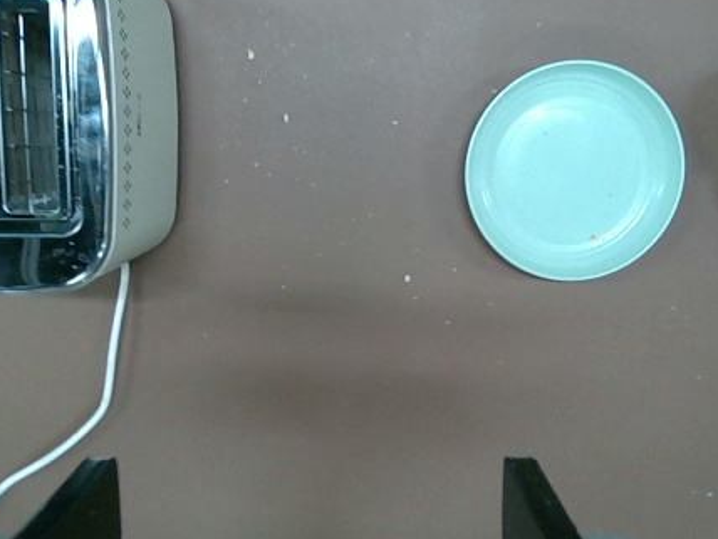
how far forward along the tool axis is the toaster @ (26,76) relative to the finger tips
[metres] 0.290
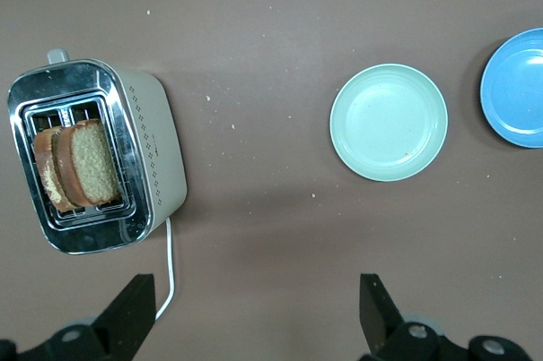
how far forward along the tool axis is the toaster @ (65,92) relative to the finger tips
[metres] 0.277
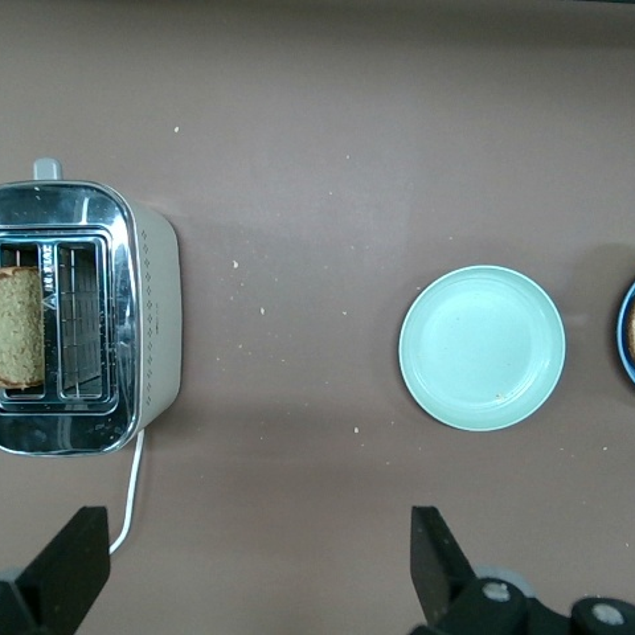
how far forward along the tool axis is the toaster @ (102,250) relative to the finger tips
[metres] 0.293
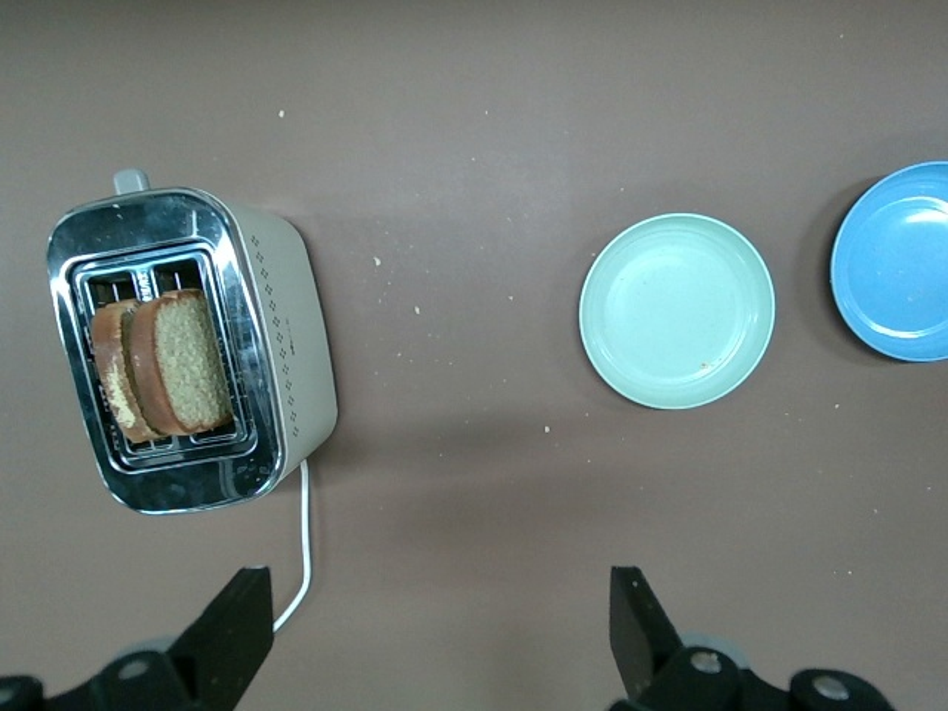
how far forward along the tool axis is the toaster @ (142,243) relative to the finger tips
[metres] 0.272
